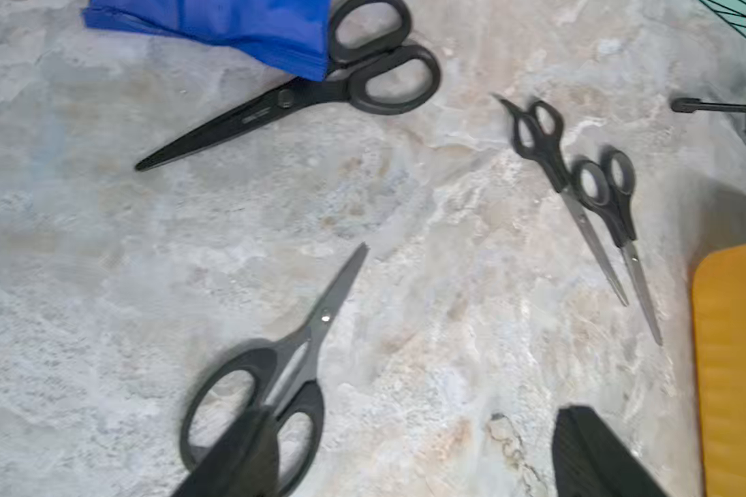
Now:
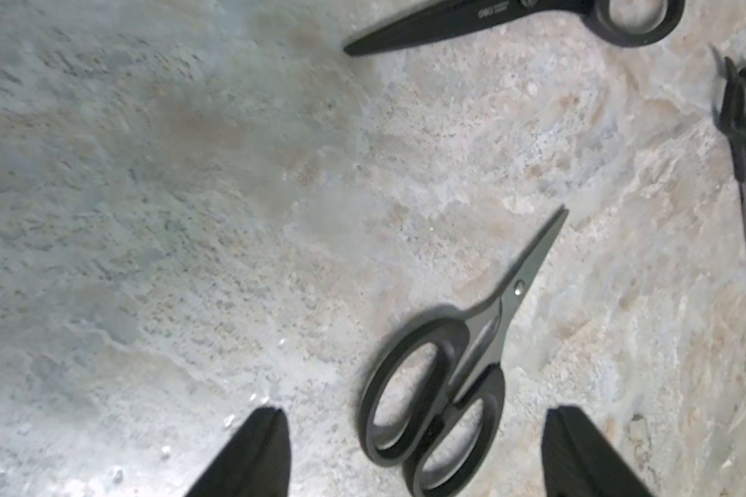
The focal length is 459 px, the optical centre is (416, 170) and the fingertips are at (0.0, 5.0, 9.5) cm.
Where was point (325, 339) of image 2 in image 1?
[143, 380]
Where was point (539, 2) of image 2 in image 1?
[296, 102]
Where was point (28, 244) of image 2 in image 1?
out of view
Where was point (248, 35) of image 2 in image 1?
[57, 175]
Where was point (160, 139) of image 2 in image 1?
out of view
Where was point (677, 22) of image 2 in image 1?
[439, 86]
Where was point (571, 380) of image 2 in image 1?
[408, 389]
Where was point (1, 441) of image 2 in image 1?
out of view
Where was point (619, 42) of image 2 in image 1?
[388, 112]
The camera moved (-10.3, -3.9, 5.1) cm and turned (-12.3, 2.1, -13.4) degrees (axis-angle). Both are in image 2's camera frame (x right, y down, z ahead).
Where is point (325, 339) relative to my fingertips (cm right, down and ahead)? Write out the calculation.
Match in image 1: (143, 380)
Lens distortion: small
Without the rotation = (143, 380) rotated by (12.3, -2.1, 13.4) degrees = (107, 208)
Parallax in x = 107 − 325 = -218 px
Pixels from centre = 107 − 416 = -309 px
Depth = (focal length × move right − pixels from centre × move ahead) ÷ parallax = (459 × (-10.3) − (-309) × 5.1) ÷ (-218) = (-4727.7 − (-1575.9)) ÷ (-218) = -3151.8 ÷ (-218) = 14.5 cm
Right of the camera ≈ -2.9 cm
Down from the camera ≈ 5.0 cm
From the fingertips = (right, down, depth) − fingertips = (-2.9, 5.0, 14.5) − (0.0, 5.0, 9.5) = (-2.9, 0.0, 5.0) cm
Between the fingers? no
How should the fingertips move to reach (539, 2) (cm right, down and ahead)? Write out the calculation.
Match in image 1: (296, 102)
Lens distortion: small
Without the rotation = (296, 102) rotated by (12.3, -2.1, 13.4) degrees = (302, -35)
Parallax in x = 302 − 539 = -237 px
Pixels from centre = 302 − 416 = -114 px
Depth = (focal length × move right − pixels from centre × move ahead) ÷ parallax = (459 × (-10.3) − (-114) × 5.1) ÷ (-237) = (-4727.7 − (-581.4)) ÷ (-237) = -4146.3 ÷ (-237) = 17.5 cm
Right of the camera ≈ 4.7 cm
Down from the camera ≈ -6.0 cm
From the fingertips = (right, down, depth) − fingertips = (4.7, -6.0, 17.5) − (0.0, 5.0, 9.5) = (4.7, -11.0, 8.0) cm
Between the fingers? no
